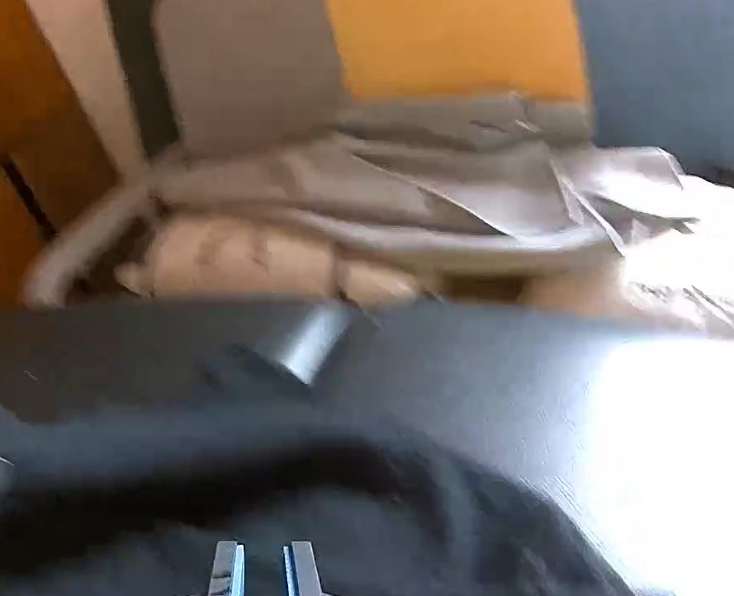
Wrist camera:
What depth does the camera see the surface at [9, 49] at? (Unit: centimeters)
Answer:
104.4 cm.
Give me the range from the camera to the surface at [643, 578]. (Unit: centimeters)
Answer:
About 17.3 cm.
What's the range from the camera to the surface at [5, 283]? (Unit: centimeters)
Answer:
The surface at [5, 283] sits about 106.3 cm away.
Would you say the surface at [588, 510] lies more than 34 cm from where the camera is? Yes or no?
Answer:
No.
